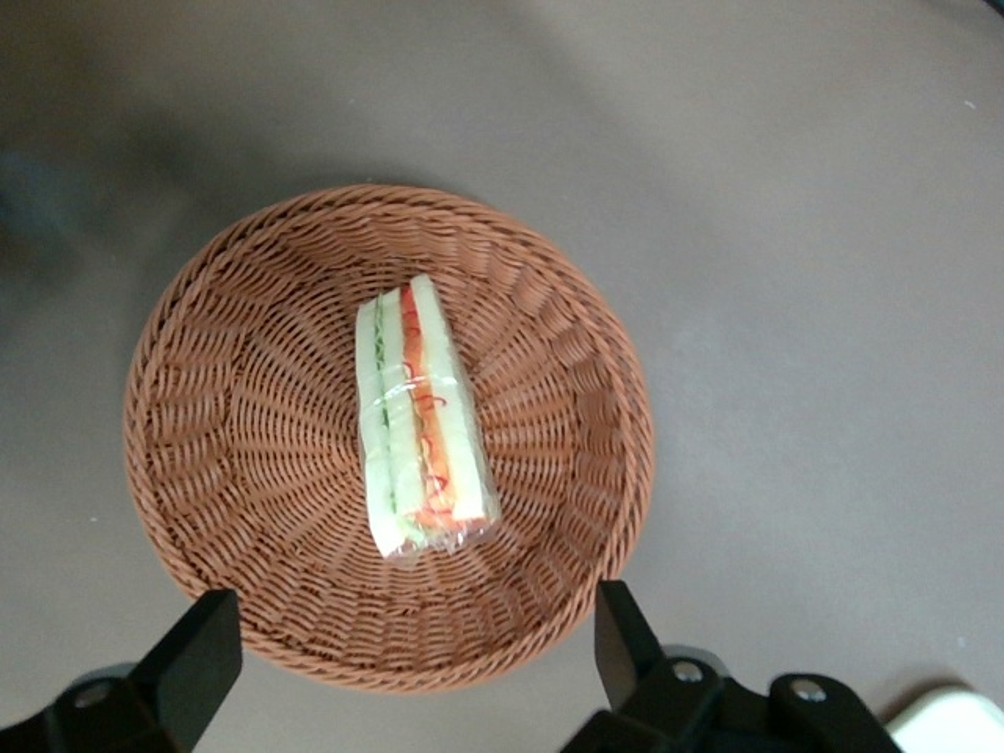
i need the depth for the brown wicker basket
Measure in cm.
37.8 cm.
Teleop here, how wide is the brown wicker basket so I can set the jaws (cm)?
28.8 cm.
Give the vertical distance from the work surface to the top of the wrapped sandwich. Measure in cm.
13.4 cm.
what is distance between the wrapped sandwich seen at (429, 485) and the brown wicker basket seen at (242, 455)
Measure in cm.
17.2 cm.
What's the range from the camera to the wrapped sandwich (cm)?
26.6 cm.
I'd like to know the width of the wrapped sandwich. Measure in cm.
5.7 cm.
